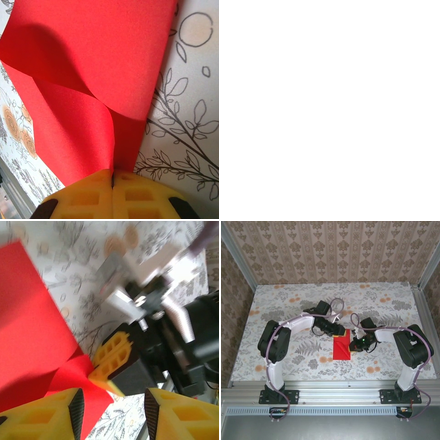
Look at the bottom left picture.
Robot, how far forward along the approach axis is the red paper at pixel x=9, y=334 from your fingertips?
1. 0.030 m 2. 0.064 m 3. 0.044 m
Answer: 3
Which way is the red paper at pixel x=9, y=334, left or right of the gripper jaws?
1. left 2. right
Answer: 1
